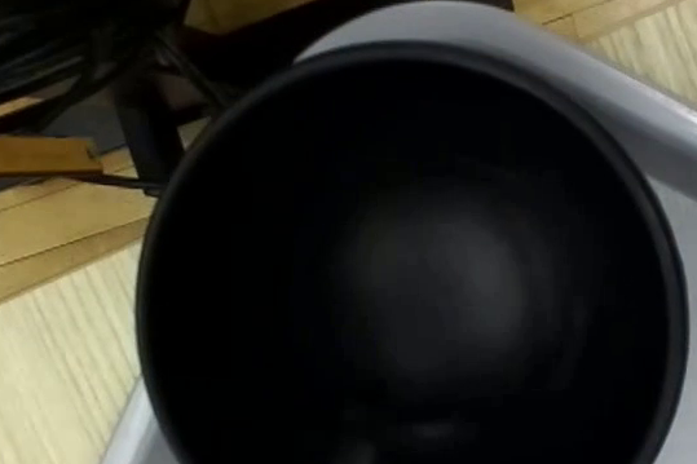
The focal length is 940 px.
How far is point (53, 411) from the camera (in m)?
0.291
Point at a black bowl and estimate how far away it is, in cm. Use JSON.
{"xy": [415, 325], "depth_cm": 25.7}
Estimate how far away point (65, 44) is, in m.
0.340
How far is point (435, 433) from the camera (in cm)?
25.7
